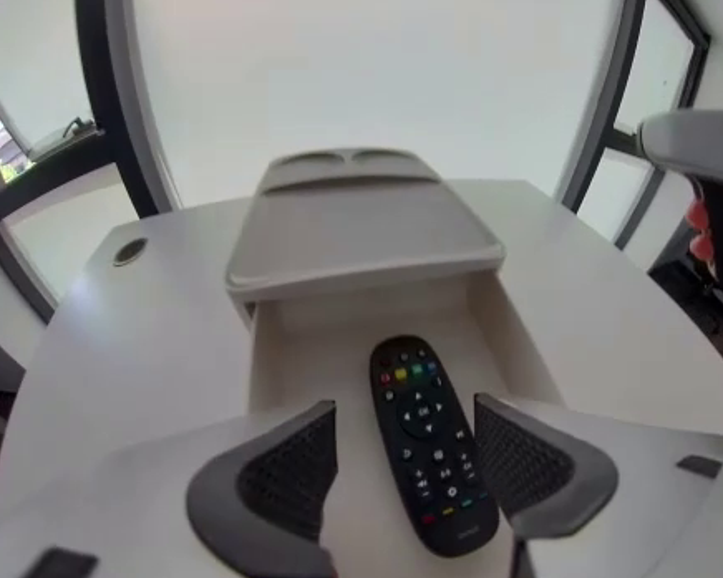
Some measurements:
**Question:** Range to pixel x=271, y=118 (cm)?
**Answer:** I'd say 60.4 centimeters.

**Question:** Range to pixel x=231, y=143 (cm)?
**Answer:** I'd say 62.8 centimeters.

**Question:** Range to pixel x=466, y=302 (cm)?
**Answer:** I'd say 20.6 centimeters.

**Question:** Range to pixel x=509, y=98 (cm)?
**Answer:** I'd say 61.8 centimeters.

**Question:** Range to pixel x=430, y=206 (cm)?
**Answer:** I'd say 20.9 centimeters.

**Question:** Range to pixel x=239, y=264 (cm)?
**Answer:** I'd say 16.0 centimeters.

